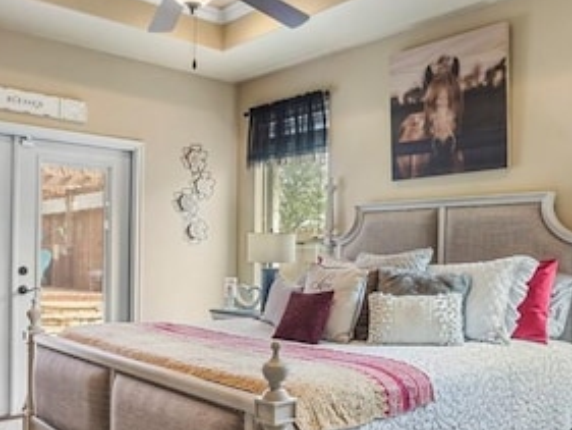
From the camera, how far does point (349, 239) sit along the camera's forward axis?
4.55 metres

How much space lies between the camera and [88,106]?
4.84 meters

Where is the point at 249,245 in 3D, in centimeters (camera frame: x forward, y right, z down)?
(473, -28, 24)

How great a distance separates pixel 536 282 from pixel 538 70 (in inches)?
50.3

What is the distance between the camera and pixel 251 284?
553 cm

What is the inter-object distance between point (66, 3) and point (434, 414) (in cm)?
341

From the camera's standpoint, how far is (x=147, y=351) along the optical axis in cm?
250

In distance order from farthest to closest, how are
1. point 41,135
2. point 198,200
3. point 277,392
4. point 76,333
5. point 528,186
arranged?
1. point 198,200
2. point 41,135
3. point 528,186
4. point 76,333
5. point 277,392

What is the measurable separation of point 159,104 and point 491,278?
319 centimetres

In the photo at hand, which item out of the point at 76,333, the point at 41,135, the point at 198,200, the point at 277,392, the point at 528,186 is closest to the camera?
the point at 277,392

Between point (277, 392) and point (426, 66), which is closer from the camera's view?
point (277, 392)

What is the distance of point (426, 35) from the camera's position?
4.31 metres

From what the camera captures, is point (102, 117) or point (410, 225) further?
point (102, 117)

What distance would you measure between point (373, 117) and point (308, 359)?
264cm

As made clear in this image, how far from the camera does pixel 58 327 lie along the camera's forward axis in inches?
186

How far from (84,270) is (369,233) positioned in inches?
87.0

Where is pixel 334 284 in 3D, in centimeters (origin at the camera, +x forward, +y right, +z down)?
(326, 25, 37)

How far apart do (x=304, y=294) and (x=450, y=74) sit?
6.04 feet

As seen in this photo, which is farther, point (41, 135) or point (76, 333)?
point (41, 135)

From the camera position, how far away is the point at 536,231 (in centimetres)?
355

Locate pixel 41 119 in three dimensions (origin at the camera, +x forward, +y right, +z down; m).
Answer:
(4.60, -1.75, -0.67)

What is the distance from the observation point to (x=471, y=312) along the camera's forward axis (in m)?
3.09

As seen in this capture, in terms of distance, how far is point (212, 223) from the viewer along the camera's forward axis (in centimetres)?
556
